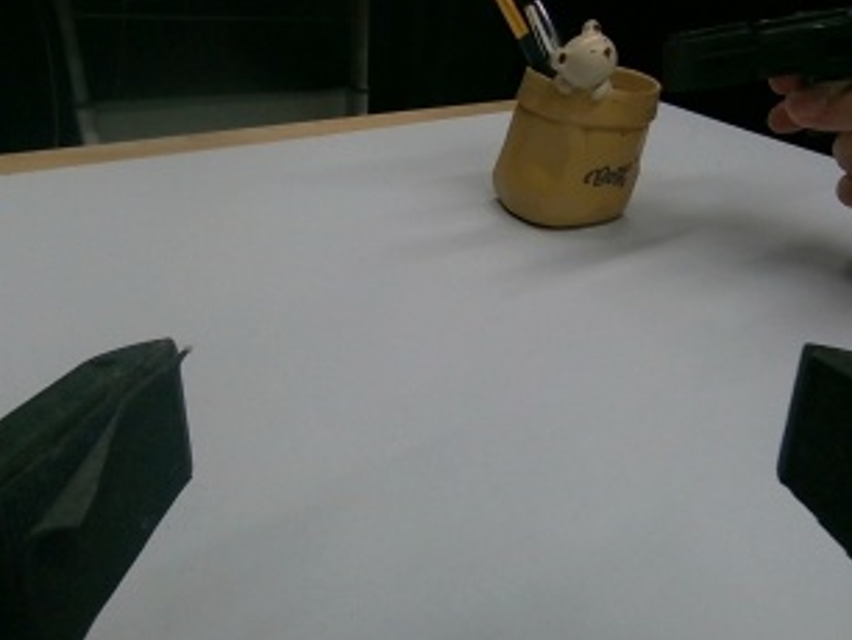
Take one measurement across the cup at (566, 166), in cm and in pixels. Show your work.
Real size ≈ 7.2 cm
Edge pixels: (550, 226), (588, 92)
Size in pixels = sqrt((588 - 550)^2 + (226 - 92)^2) = 139 px
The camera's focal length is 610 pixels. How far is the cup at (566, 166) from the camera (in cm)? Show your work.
Depth = focal length * real size / size in pixels = 610 * 7.2 / 139 = 31.6 cm
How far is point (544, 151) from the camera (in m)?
0.326
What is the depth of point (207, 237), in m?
0.305
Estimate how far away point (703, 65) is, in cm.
29.4
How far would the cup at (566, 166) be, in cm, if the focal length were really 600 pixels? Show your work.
Depth = focal length * real size / size in pixels = 600 * 7.2 / 139 = 31.1 cm
